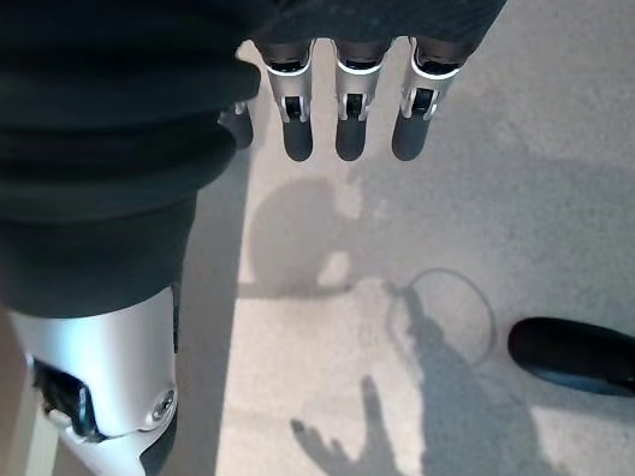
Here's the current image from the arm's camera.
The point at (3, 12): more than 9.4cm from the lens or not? No.
